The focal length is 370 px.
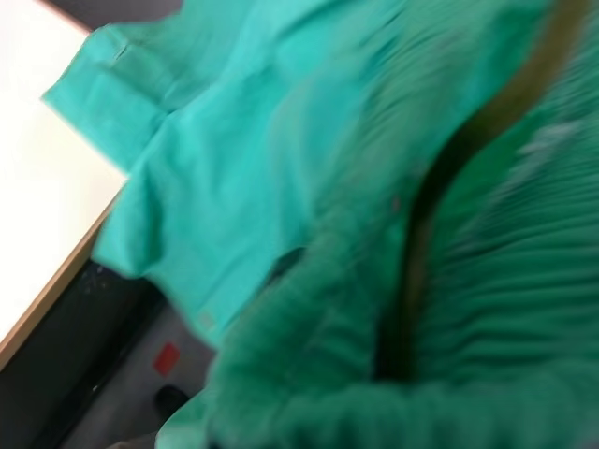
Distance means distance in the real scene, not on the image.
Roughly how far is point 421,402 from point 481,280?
63 millimetres

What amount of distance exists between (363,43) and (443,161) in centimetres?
6.3

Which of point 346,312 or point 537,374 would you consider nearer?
point 537,374

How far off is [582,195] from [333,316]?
0.098 m

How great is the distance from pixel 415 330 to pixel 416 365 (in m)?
0.012

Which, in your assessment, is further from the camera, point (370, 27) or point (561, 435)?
point (370, 27)

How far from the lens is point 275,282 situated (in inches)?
3.31

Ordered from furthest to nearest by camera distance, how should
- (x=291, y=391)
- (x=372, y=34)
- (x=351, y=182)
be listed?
(x=372, y=34), (x=351, y=182), (x=291, y=391)

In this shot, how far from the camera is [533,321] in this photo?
0.080m

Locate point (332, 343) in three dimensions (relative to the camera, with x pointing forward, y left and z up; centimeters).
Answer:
(9.4, -1.0, -3.0)

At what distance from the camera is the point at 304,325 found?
0.268 feet

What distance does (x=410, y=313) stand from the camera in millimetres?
97

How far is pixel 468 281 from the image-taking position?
0.360ft

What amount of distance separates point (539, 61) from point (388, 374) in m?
0.144

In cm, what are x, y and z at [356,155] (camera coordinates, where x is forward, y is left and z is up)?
(12.3, -2.0, 2.3)

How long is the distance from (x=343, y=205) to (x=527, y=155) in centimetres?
8.9

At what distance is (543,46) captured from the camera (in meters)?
0.151

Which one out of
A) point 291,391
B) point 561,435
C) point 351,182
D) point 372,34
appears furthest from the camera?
point 372,34

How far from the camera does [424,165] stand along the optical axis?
0.443 ft

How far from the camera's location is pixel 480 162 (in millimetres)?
142

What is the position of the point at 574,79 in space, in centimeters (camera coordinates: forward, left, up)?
(14.4, -11.0, 5.7)

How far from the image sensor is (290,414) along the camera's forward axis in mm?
65

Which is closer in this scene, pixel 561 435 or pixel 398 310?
pixel 561 435
